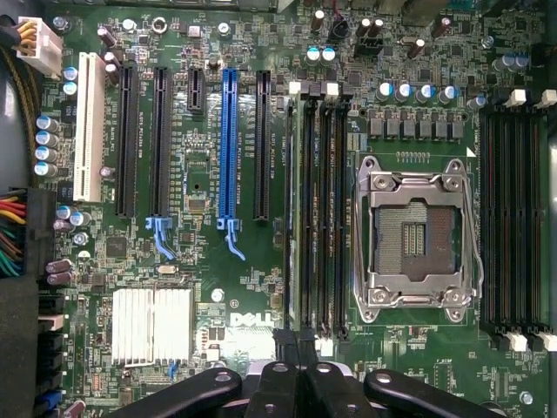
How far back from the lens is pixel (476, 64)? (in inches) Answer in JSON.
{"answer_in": 8.8}
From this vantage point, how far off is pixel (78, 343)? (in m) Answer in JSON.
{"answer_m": 0.205}
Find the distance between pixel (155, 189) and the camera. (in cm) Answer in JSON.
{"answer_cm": 20.5}
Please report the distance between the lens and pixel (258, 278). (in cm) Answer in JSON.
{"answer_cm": 21.1}
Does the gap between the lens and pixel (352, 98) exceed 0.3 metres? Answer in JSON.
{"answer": false}
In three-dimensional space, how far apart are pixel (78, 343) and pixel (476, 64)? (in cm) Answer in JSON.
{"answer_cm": 30.8}
